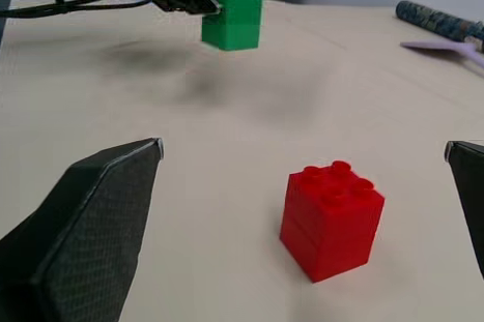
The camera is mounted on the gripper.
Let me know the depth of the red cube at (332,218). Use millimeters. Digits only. 163
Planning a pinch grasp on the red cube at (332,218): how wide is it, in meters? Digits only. 0.043
